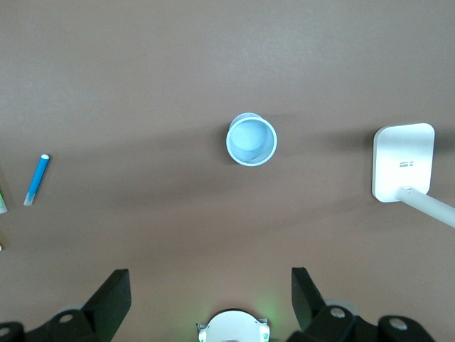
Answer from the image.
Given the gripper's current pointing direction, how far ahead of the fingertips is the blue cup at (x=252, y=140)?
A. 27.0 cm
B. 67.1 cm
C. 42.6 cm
C.

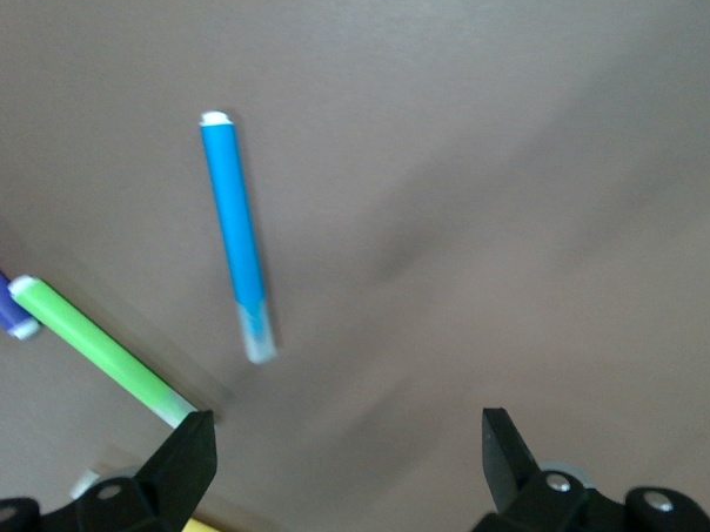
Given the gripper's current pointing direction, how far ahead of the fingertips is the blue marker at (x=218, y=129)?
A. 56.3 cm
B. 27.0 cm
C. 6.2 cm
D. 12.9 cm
C.

